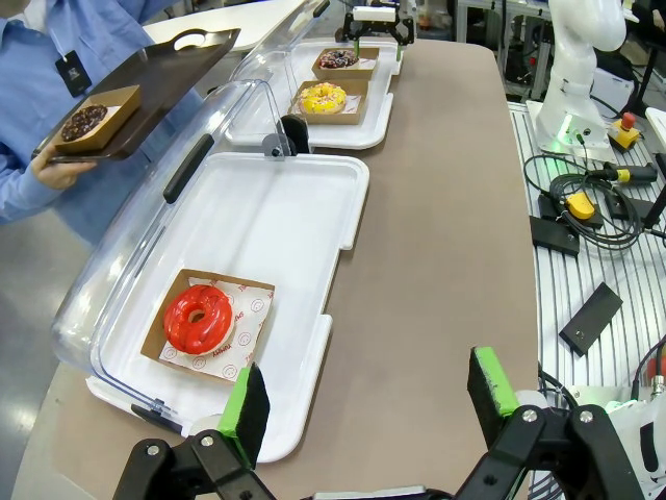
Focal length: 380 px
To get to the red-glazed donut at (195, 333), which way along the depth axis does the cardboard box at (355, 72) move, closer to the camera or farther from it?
Closer.
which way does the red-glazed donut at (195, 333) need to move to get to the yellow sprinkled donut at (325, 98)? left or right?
Right.
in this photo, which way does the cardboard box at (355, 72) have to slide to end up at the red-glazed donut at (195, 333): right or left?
Left.
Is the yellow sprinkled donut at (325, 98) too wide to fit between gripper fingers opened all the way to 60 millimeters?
Yes.
